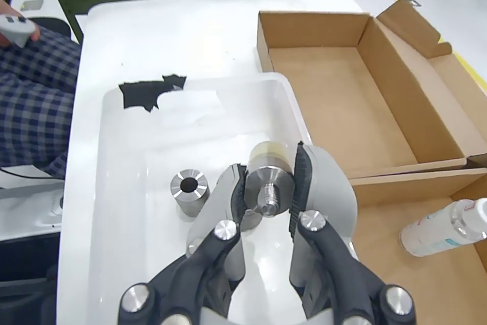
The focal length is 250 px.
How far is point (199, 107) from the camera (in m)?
0.290
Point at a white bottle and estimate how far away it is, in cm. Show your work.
Pixel: (467, 221)
Endpoints: (455, 201), (470, 243)
Apparent size = sqrt((470 - 455)^2 + (243 - 201)^2) = 45 px
True size: about 4.0 cm
Depth = focal length * true size / apparent size = 250 * 4.0 / 45 = 22.2 cm
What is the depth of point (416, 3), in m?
2.038
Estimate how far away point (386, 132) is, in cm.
38.5
